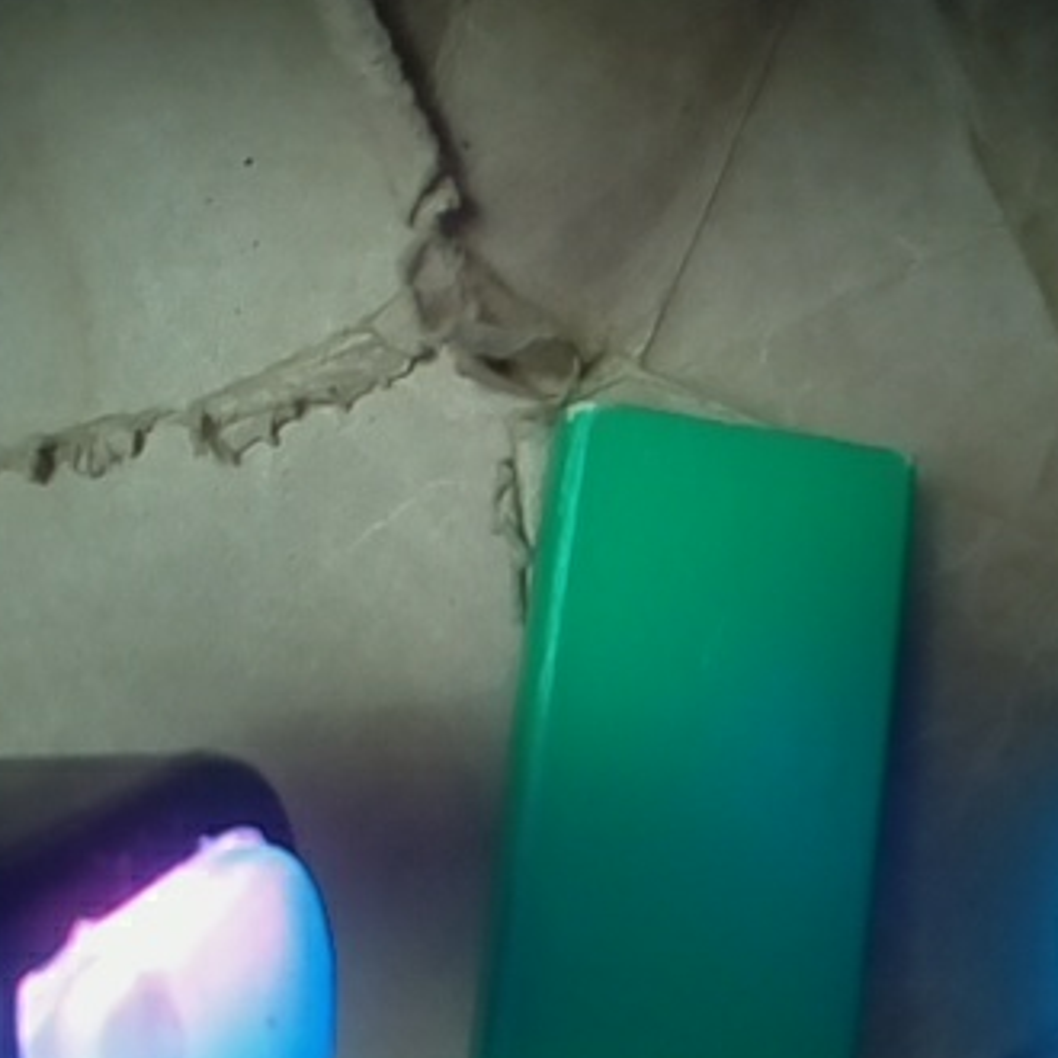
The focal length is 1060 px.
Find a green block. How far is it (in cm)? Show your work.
Location: (674, 960)
Edge pixels: (510, 803), (873, 842)
Span in pixels = sqrt((873 - 510)**2 + (842 - 803)**2) = 365 px
Actual span ~ 3.1 cm
Distance from the camera = focal length * actual span / span in pixels = 1060 * 3.1 / 365 = 9.0 cm
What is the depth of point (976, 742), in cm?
10.6
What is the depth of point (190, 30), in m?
0.106
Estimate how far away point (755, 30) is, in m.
0.108
